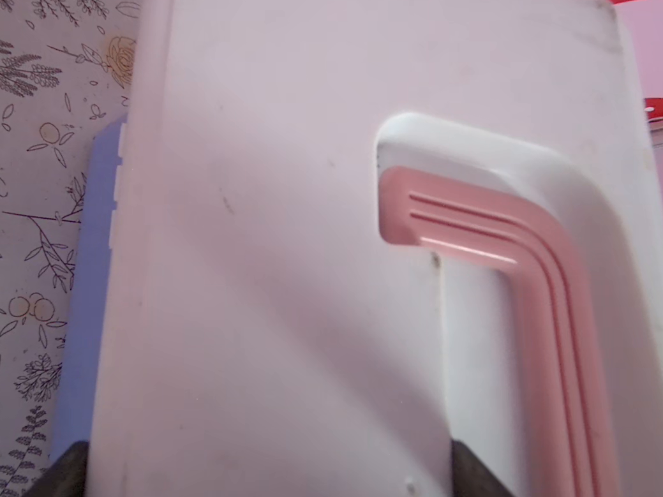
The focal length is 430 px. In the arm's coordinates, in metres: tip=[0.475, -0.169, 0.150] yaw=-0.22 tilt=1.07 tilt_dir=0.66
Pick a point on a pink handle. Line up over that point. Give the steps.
Pink handle: at (479, 224)
Spot straight below the gripper: (265, 466)
Gap right in the image ≈ 0.034 m
Gap up in the image ≈ 0.051 m
Image right, in the arm's axes = (cos(yaw), sin(yaw)) = (cos(-0.22), sin(-0.22)) = (0.976, -0.218)
Image up, in the arm's axes = (-sin(yaw), cos(yaw)) = (0.218, 0.976)
Move = gap right × image right + gap up × image up = 0.034 × (0.976, -0.218) + 0.051 × (0.218, 0.976) = (0.044, 0.042) m
Target = tip + move = (0.475, -0.169) + (0.044, 0.042) = (0.519, -0.127) m
Length of the move = √(0.044² + 0.042²) = 0.061 m
Lined up already (within 0.02 m)? 0.061 ≥ 0.02, so no
